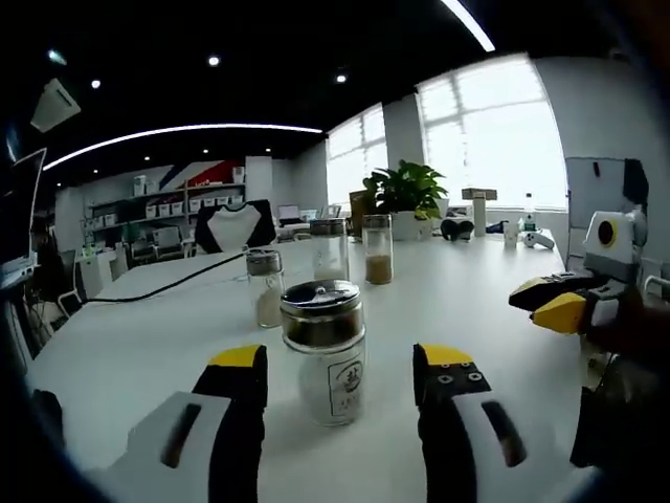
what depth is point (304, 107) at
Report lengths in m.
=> Somewhere near 3.357m.
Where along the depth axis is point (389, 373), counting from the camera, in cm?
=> Maybe 15.9cm.
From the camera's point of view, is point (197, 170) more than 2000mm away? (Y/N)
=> Y
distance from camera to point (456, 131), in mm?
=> Point (456, 131) sits about 2049mm away.
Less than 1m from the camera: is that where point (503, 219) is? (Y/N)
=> N
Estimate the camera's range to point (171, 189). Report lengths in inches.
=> 144.0in, roughly.
